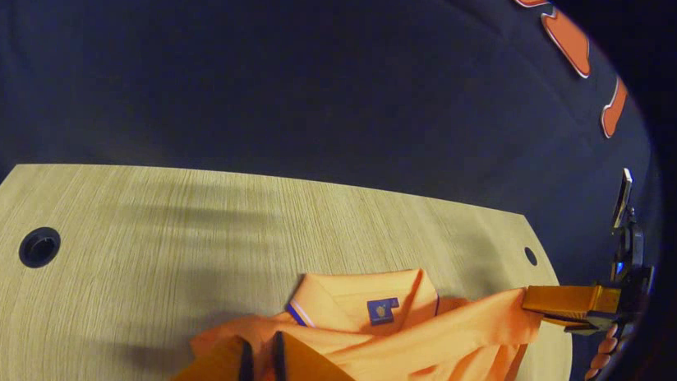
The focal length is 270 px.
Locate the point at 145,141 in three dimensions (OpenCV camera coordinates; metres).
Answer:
(-0.219, -0.074, 0.243)

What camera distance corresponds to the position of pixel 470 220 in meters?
0.469

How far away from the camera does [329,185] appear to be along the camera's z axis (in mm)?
380

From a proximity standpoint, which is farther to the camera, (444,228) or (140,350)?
(444,228)

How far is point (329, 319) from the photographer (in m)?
0.210

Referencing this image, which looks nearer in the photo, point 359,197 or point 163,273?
point 163,273

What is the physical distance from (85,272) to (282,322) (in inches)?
7.76

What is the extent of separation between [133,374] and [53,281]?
0.135m

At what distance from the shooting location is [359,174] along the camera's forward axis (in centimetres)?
37.4

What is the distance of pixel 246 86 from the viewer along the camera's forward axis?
0.731 feet

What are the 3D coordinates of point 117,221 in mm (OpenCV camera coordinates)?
(-233, 32, 206)

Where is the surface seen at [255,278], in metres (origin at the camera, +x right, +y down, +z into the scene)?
(-0.075, 0.094, 0.226)

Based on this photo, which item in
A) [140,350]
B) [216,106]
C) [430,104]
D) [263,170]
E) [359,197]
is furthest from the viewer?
[359,197]

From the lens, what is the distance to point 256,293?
0.213 metres

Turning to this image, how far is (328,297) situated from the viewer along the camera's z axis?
0.228 metres

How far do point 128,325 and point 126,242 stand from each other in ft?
0.332

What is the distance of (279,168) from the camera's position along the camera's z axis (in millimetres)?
335

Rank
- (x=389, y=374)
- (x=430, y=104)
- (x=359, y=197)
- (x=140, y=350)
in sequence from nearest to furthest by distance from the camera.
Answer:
1. (x=140, y=350)
2. (x=389, y=374)
3. (x=430, y=104)
4. (x=359, y=197)

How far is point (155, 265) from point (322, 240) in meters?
0.183

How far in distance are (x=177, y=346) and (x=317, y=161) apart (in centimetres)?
28.2

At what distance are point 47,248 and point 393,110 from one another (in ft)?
1.378

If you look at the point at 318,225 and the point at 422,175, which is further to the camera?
the point at 422,175

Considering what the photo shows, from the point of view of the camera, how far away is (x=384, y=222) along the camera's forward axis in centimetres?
36.3
